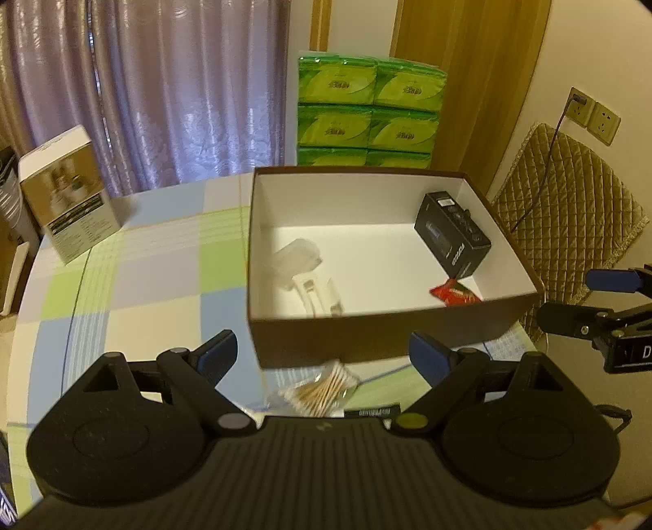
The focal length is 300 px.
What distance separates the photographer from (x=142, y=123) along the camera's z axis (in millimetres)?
1058

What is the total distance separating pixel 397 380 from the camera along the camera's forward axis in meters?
0.34

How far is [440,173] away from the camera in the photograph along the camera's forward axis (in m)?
0.45

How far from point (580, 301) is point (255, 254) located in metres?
0.80

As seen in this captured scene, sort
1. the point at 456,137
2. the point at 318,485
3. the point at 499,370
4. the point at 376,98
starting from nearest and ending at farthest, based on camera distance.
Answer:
the point at 318,485
the point at 499,370
the point at 376,98
the point at 456,137

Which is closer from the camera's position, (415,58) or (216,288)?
(216,288)

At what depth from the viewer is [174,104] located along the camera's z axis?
1.10m

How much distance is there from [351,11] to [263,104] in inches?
28.41

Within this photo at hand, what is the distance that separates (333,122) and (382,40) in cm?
24.3

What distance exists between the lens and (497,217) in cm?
38.2

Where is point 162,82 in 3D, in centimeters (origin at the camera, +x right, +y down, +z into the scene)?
(-69.4, -76.6, 101.0)

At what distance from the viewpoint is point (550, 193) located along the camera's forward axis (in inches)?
25.11

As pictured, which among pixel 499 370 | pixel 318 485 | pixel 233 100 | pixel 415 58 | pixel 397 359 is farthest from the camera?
pixel 233 100

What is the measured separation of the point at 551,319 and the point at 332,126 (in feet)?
1.50

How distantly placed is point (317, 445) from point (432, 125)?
566mm

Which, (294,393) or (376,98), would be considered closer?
(294,393)

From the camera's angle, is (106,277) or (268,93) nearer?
(106,277)

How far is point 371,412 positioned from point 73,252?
52.4 centimetres

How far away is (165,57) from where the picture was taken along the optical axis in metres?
0.93

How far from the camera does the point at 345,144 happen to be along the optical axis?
0.52 meters

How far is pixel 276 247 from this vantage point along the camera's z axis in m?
0.46

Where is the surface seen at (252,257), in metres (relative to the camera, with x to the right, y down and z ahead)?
(-0.075, -0.004, 0.317)

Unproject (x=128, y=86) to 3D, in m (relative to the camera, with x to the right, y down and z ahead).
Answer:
(-0.813, -0.728, 0.921)
